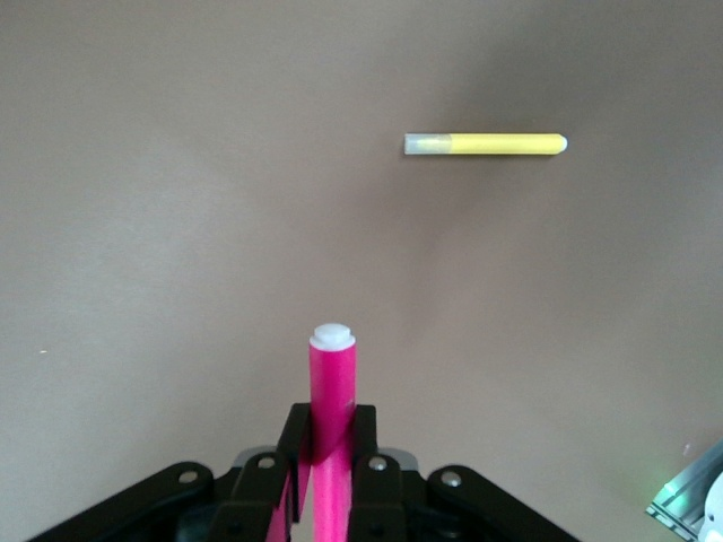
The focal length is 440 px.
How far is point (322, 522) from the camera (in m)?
0.15
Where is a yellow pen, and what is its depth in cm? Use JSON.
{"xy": [486, 145], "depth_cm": 35.1}
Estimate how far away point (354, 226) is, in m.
0.37
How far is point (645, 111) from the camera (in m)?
0.37
